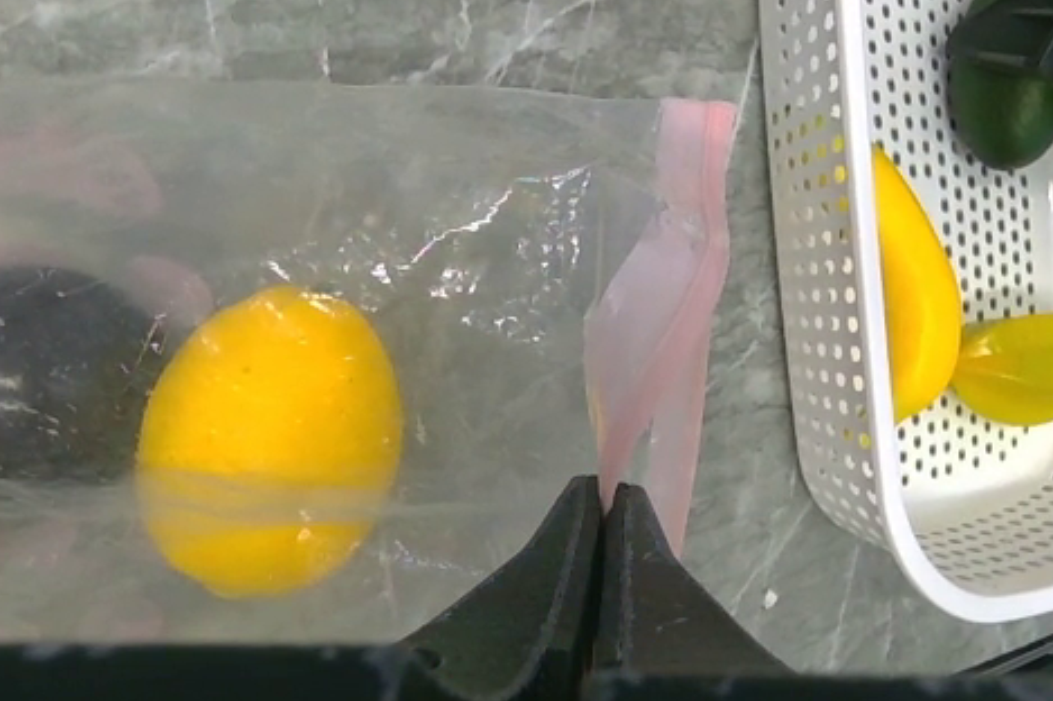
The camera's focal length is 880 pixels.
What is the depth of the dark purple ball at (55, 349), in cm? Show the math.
True size ≈ 6.6 cm
Endpoints: (55, 268), (55, 479)
Apparent size = 479 − 268 = 211 px
Depth = focal length × true size ÷ apparent size = 880 × 6.6 ÷ 211 = 27.5 cm
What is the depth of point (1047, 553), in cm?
42.3
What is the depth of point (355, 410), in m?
0.255
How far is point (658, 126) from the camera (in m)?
0.364
